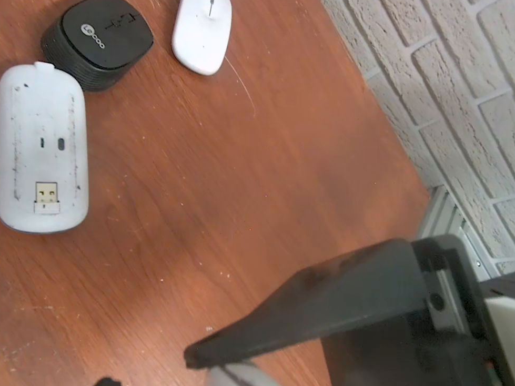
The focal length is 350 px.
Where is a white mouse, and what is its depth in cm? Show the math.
Position in the image: (201, 34)
Edges: (176, 17), (230, 30)
Apparent size = sqrt((230 - 176)^2 + (30 - 17)^2) = 56 px
Physical size: about 5.8 cm
Depth = focal length * physical size / apparent size = 350 * 5.8 / 56 = 36.2 cm
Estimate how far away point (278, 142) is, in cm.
40.8
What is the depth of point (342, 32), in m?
0.594
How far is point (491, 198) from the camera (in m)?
0.594
